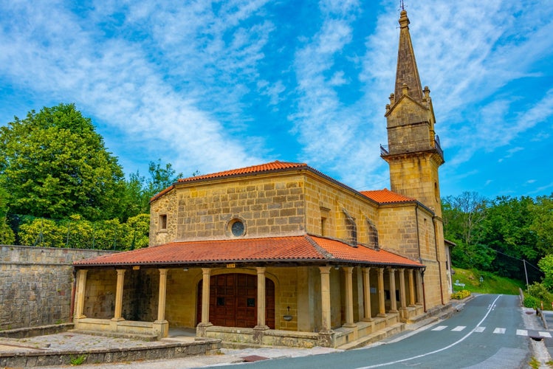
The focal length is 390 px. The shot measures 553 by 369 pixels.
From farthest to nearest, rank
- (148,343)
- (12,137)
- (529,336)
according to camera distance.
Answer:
(12,137), (529,336), (148,343)

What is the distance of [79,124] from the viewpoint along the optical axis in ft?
104

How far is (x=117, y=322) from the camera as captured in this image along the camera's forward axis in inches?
629

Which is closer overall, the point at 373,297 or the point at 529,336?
the point at 529,336

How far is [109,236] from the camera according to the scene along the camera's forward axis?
78.9 feet

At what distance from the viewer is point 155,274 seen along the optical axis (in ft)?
67.2

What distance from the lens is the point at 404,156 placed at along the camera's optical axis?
2972 cm

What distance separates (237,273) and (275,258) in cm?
487

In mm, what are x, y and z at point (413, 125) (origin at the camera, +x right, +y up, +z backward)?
(10496, 4486, -29766)

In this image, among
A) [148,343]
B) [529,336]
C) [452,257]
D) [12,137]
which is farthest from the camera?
[452,257]

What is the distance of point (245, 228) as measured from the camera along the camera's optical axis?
704 inches

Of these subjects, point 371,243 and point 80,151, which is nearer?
point 371,243

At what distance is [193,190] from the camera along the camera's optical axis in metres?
19.8

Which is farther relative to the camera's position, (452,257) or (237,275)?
(452,257)

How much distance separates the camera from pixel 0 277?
15.5 m

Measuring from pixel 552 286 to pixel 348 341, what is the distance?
33.6 meters

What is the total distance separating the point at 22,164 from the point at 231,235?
17793 millimetres

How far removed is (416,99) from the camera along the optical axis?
30359 millimetres

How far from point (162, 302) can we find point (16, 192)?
17.8 metres

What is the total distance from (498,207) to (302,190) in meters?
55.9

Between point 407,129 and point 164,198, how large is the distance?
62.5ft

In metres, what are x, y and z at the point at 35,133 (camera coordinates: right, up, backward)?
(-17.27, 3.67, -27.86)

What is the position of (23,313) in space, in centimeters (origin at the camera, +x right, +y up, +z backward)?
(-1047, -532, -1609)
